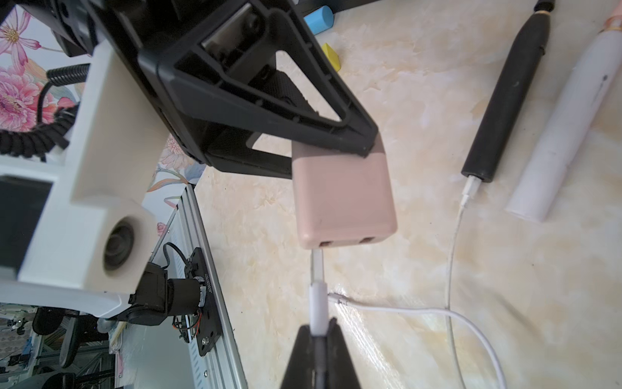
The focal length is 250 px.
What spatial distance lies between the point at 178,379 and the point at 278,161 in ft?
1.925

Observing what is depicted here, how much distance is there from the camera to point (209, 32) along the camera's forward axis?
0.091 meters

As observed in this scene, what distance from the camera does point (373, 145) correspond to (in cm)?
10.5

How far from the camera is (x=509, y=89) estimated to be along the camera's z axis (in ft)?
0.669

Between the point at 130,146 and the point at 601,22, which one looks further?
the point at 601,22

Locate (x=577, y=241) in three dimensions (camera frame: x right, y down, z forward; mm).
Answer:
(188, 31, 173)

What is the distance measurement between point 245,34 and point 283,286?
12.65 inches

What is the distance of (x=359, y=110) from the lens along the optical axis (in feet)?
0.348

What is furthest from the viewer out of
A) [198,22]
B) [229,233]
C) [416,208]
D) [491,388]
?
[229,233]

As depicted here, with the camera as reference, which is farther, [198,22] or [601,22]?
[601,22]

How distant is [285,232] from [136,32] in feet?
1.048

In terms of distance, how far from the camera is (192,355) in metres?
0.497

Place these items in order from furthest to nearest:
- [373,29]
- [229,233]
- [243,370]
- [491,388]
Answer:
[229,233] > [243,370] > [373,29] > [491,388]

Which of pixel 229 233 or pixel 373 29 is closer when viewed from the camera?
pixel 373 29

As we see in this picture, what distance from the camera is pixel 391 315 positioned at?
0.821ft

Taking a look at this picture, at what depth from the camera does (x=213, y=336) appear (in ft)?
1.463

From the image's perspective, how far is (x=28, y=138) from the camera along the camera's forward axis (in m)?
0.101

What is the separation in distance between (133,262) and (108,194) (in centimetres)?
2.6

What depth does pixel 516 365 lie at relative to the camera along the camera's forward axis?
18.0cm

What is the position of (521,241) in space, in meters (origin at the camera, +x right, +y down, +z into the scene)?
(0.165, 0.034, 0.194)

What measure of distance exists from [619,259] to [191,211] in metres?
0.704

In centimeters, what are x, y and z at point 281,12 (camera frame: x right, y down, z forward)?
(-1.2, -6.8, 10.3)

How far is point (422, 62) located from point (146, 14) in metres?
0.287
